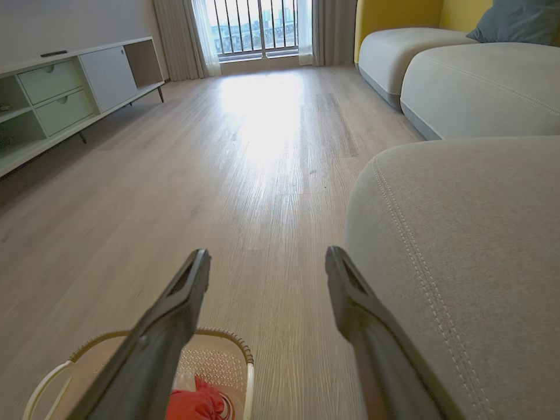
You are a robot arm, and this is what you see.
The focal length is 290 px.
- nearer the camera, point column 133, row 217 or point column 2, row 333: Point column 2, row 333
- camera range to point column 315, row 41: 292.6cm
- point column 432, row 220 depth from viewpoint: 32.5cm
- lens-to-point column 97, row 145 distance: 163.0cm
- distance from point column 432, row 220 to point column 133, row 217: 96.1cm
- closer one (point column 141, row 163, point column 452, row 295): Point column 452, row 295
